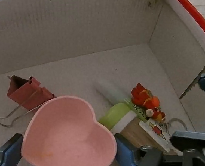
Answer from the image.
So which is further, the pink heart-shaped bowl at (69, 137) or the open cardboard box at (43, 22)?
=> the open cardboard box
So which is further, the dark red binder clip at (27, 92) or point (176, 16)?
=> point (176, 16)
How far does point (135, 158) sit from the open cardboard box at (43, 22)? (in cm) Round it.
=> ~17 cm
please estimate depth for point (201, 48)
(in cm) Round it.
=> ~20 cm
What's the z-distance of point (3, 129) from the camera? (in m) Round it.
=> ~0.21 m
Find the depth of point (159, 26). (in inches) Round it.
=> ~11 in
